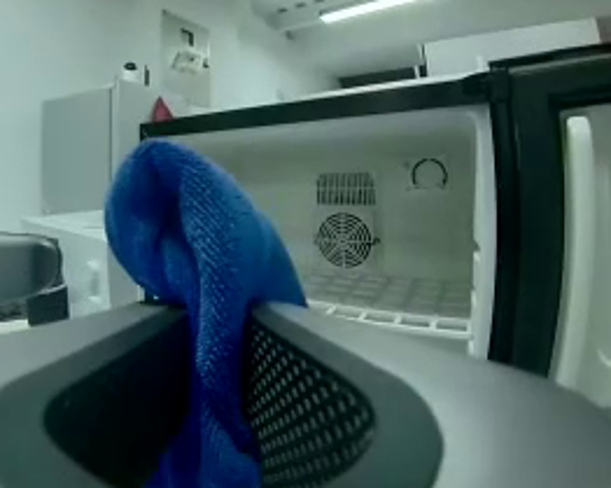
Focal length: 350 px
More than 200 mm between the camera and the cloth located at (190, 236)?
Answer: No.
what is distance of the spot at (246, 94) to the camera
Answer: 2822 mm.
Tell me how far into the scene the spot at (234, 239) sits, measured from the camera.
Answer: 98 mm.
How far would I have to move to get from the cloth located at (190, 236) to the spot at (234, 239) in a straight line?
Answer: 13 mm.
What distance is the spot at (453, 106) from the camera at?
Answer: 268 mm.
If I'm looking through this camera, how far away is the spot at (106, 131)?
Answer: 1191 mm.
